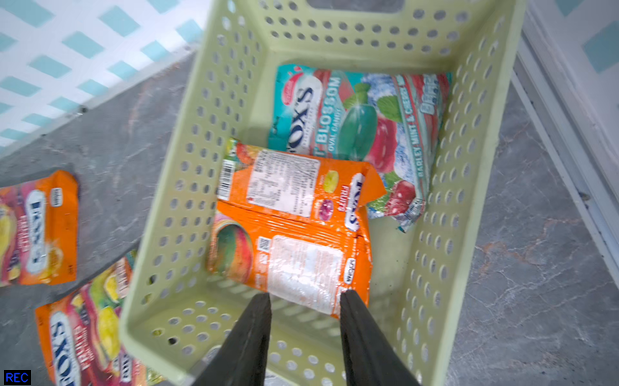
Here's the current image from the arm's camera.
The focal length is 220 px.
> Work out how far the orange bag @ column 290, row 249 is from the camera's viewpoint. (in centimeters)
19.2
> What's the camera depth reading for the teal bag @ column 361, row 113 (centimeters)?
19.3
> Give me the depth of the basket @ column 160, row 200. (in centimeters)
16.9
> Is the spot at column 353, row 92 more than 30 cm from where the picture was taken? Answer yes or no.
no
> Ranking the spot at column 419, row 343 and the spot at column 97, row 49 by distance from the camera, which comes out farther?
spot at column 97, row 49
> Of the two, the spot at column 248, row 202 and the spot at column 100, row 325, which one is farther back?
spot at column 100, row 325
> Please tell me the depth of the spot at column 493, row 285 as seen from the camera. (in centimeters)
18.1
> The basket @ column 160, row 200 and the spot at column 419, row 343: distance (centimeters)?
20.9
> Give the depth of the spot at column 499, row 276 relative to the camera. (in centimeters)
18.1
